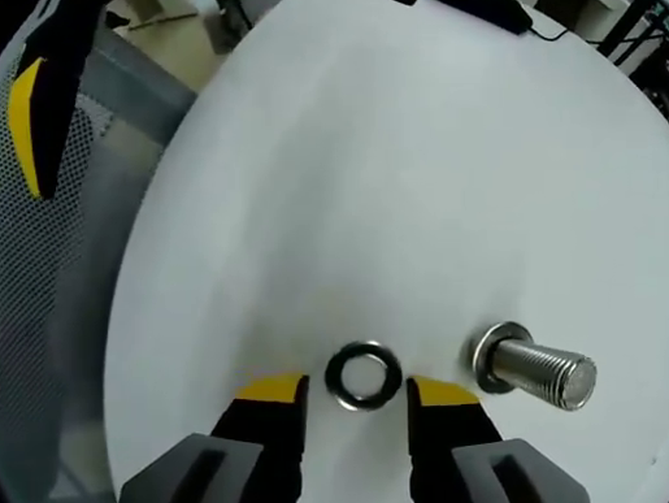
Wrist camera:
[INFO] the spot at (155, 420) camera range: 12.0 centimetres
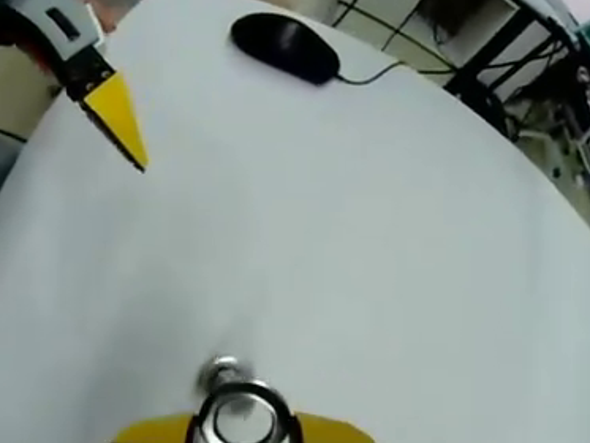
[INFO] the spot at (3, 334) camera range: 16.0 centimetres
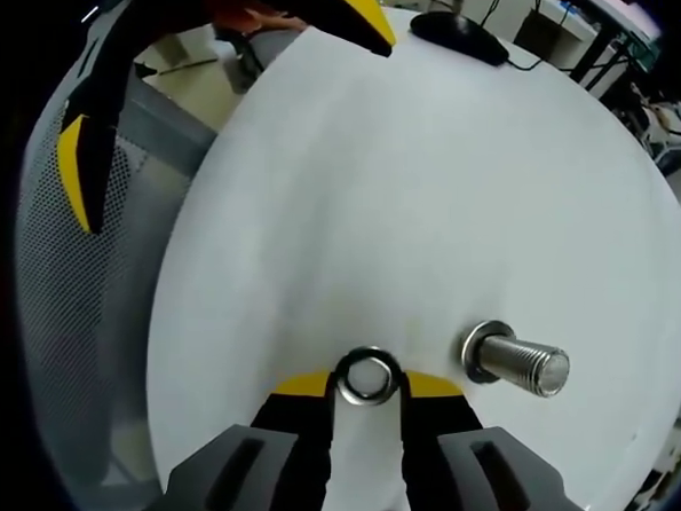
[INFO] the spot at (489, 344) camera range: 9.5 centimetres
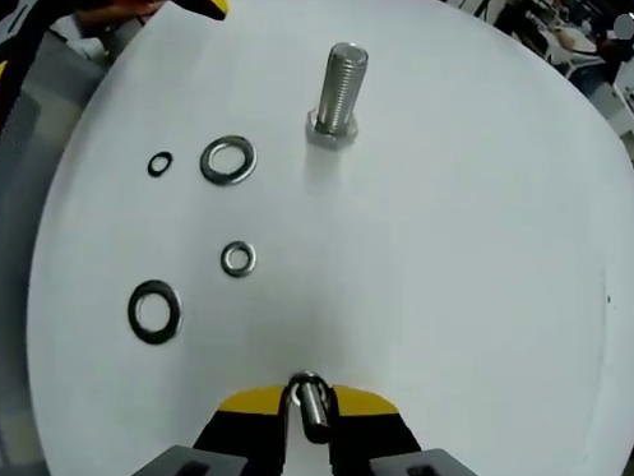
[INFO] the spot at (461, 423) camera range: 12.5 centimetres
